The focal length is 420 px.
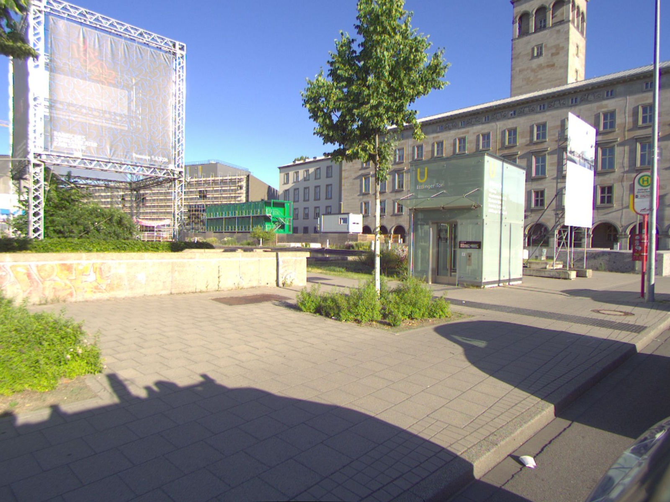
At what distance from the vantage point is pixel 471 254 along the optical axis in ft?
46.0

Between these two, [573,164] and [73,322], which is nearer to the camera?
[73,322]

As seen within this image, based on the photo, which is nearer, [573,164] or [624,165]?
[573,164]

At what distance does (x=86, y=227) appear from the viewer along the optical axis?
13864 mm

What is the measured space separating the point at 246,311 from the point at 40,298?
387 cm

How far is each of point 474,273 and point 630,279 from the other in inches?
380

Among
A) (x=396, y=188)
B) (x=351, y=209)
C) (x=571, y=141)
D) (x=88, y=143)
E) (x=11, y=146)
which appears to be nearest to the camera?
(x=88, y=143)

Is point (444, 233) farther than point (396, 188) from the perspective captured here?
No

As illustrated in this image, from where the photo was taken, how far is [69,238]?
12.5 m

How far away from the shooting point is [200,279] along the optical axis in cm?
973

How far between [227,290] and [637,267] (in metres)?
24.8

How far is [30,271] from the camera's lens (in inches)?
284

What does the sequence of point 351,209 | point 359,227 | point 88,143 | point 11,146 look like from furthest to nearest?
point 351,209 → point 359,227 → point 11,146 → point 88,143

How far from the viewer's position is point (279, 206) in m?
78.1

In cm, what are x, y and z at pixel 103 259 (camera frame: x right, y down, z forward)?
(-473, 18, 816)

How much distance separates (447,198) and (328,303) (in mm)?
7639

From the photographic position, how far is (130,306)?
24.3ft

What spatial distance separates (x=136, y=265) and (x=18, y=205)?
338 inches

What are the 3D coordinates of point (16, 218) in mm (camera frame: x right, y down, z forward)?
(-11756, -1158, 14485)

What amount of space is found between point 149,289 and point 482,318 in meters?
6.86

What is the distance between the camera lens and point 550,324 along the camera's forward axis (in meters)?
7.68

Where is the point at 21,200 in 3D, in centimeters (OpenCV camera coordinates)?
(-1125, -174, 1409)

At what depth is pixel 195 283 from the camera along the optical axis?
9.63 m
